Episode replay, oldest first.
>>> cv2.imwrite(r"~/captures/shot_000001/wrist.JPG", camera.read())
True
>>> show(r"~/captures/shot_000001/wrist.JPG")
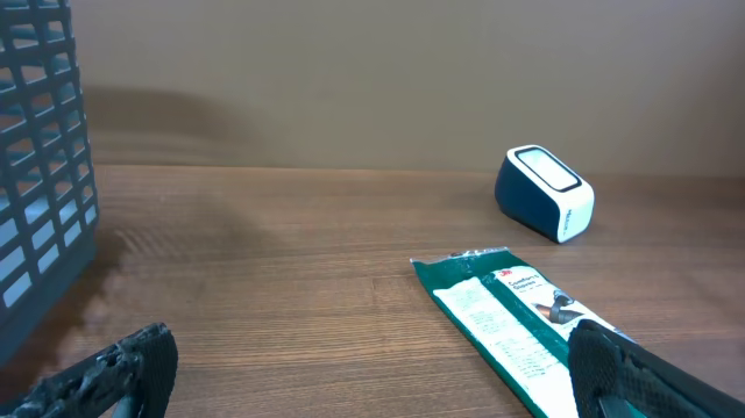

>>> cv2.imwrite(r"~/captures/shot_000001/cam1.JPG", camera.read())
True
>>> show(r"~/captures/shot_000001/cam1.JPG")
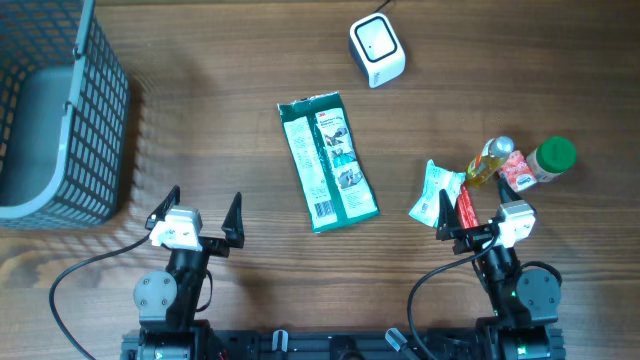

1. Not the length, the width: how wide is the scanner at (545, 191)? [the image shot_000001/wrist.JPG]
0.136 m
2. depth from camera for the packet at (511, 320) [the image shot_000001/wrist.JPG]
0.337 m
